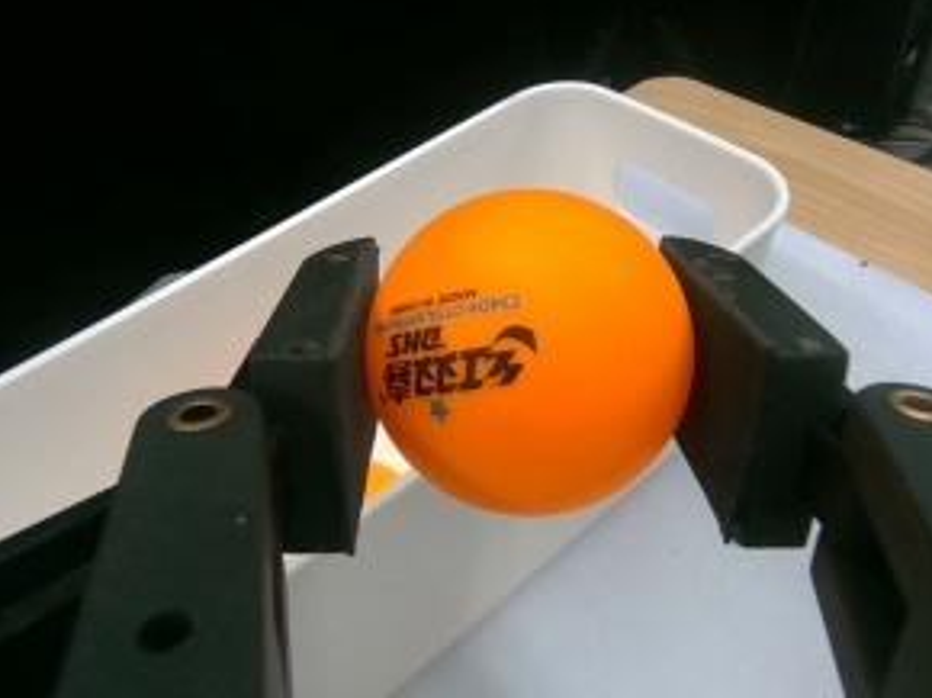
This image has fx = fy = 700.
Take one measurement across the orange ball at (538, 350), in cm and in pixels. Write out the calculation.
True size ≈ 4.0 cm
Endpoints: (367, 350), (692, 350)
Size in pixels = 692 − 367 = 325 px
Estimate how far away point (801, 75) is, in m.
1.210
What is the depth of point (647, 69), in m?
1.401
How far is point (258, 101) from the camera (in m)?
0.929
